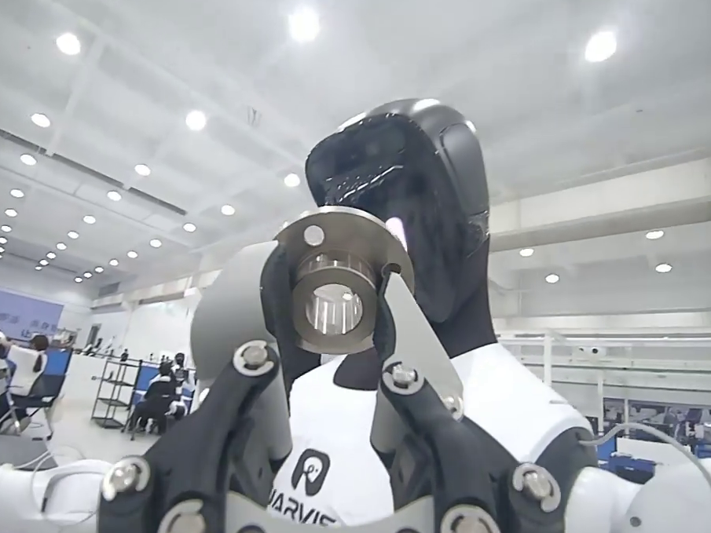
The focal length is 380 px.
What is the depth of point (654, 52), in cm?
383.6
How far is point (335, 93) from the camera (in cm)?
479.9
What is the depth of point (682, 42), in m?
3.678
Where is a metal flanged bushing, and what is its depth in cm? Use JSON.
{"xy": [339, 251], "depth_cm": 13.2}
